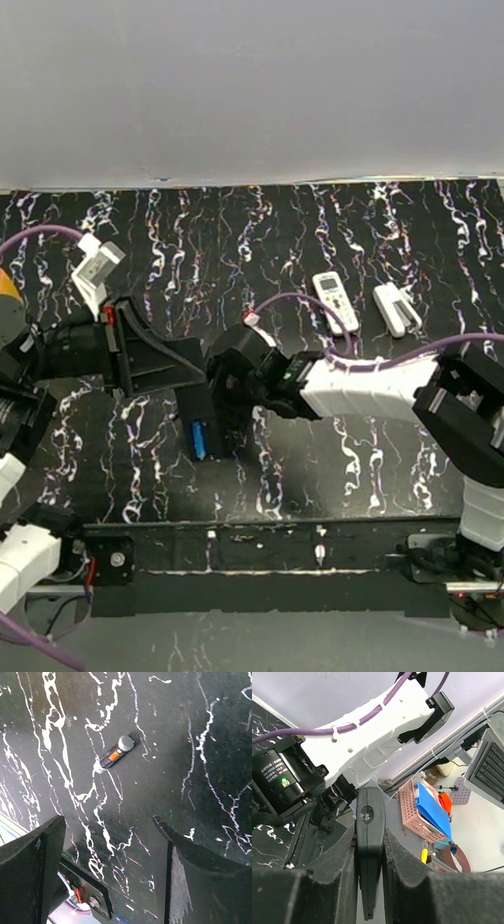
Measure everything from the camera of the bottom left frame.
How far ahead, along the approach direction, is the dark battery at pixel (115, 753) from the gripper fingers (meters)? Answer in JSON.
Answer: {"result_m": 0.043}
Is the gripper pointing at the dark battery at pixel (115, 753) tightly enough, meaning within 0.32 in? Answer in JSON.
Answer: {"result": false}
